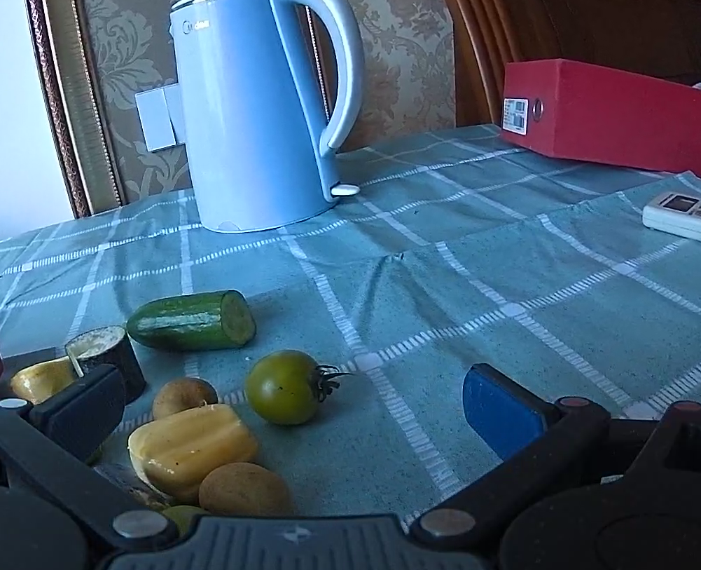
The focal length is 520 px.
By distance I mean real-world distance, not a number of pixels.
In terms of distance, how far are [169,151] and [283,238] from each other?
0.376 m

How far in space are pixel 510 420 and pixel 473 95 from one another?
78.1cm

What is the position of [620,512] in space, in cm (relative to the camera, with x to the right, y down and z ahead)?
(3.6, 3.0, 5.8)

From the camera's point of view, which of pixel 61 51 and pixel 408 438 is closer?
pixel 408 438

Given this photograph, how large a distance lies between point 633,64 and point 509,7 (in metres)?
0.328

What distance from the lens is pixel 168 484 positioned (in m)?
0.177

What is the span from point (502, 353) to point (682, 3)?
119.7cm

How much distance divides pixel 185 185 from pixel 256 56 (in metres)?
0.363

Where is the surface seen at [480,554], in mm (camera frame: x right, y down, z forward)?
(16, 33, 57)

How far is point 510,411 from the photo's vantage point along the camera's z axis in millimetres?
110

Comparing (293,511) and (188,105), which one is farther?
(188,105)

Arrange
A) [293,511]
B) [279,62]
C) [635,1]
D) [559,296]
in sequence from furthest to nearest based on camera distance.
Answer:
1. [635,1]
2. [279,62]
3. [559,296]
4. [293,511]

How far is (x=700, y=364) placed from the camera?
213mm

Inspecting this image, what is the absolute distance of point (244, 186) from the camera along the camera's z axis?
47.2cm

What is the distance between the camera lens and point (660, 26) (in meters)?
0.902

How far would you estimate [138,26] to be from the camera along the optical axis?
2.113ft

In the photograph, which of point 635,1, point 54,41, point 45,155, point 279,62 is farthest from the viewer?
point 635,1

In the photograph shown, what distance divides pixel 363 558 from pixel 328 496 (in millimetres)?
145

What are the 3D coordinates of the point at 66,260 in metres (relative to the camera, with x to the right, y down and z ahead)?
(-0.290, -0.022, 0.483)

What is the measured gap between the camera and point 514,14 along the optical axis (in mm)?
770

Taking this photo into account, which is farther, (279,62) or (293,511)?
(279,62)

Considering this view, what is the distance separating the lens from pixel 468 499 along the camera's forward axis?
66 millimetres

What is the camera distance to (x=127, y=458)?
0.712 ft
